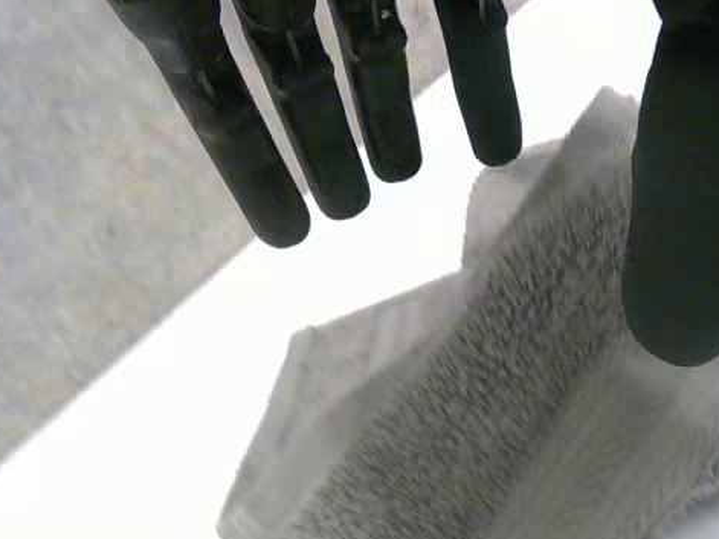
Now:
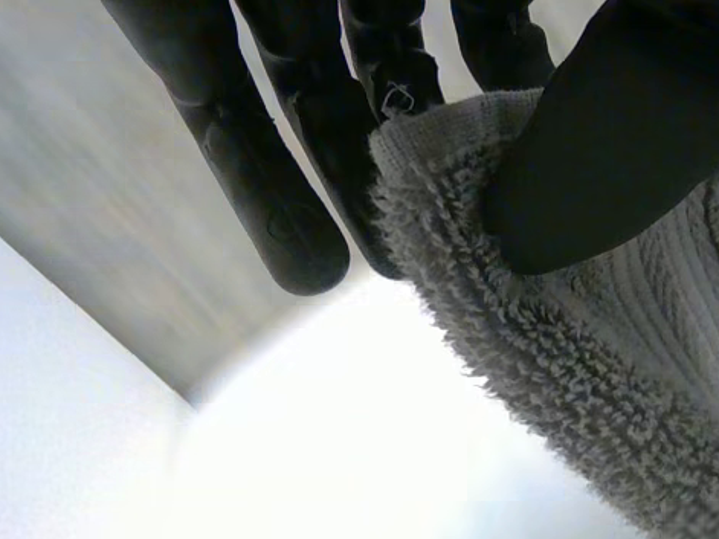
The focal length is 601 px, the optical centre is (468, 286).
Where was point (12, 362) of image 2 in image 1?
out of view
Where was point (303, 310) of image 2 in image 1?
[35, 427]
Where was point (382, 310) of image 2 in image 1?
[125, 410]
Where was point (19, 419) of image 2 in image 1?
out of view
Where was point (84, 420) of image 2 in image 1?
out of view
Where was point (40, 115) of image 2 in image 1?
out of view
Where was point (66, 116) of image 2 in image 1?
out of view
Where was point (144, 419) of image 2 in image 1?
out of view
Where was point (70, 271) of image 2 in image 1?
out of view
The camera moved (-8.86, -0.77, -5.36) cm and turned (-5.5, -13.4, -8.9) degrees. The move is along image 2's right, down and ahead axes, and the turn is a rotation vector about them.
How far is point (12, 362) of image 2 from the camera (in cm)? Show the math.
In image 1: out of view, so can't triangulate
Depth: about 50.1 cm
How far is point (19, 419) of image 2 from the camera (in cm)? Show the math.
In image 1: out of view, so can't triangulate
Depth: about 46.7 cm
